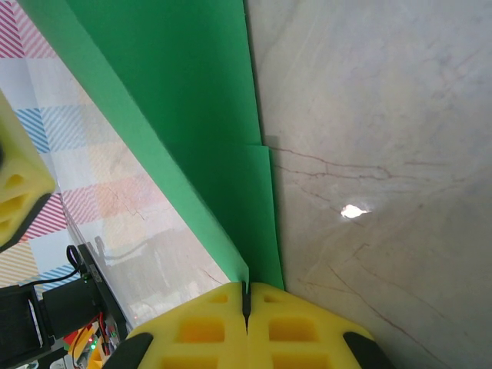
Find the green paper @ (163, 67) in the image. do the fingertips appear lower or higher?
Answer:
Lower
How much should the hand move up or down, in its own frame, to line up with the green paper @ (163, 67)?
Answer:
65 mm up
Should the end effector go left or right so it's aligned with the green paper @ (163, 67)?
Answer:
Left
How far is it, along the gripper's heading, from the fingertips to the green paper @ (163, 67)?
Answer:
19 mm
